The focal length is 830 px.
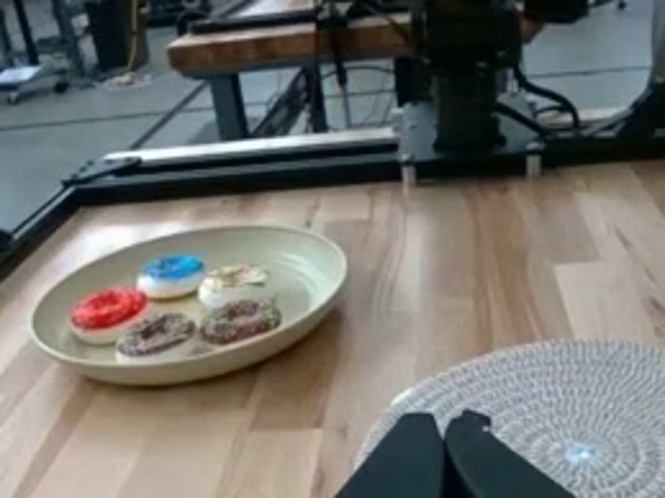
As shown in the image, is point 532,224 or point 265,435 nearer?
point 265,435

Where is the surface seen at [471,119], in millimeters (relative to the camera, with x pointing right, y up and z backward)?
(123, 113, -742)

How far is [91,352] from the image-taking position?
0.515 meters

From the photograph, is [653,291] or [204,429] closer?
[204,429]

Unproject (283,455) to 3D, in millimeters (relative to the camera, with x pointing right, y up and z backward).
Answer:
(-24, -101, -402)

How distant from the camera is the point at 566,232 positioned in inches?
24.00

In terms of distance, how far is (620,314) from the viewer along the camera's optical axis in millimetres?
487

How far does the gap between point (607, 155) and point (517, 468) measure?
70.8 cm

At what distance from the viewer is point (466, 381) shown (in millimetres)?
432

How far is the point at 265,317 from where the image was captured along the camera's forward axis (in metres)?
0.509

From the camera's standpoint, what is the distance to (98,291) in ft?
1.838

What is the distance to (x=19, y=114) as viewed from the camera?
480.4 cm

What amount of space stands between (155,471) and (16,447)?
0.287 ft

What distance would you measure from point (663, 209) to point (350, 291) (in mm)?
256

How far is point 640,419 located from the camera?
1.253 feet

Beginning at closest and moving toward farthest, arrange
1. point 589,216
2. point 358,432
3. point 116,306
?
point 358,432
point 116,306
point 589,216

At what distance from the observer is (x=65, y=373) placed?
1.674 feet

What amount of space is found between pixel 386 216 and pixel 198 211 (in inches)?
7.15

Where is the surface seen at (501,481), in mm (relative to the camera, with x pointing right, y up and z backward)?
(17, -23, -82)

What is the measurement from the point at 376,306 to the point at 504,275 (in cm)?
9.2

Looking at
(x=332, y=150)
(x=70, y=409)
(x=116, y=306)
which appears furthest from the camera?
(x=332, y=150)

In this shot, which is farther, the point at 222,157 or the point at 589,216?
the point at 222,157

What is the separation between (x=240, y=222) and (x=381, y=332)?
0.256m
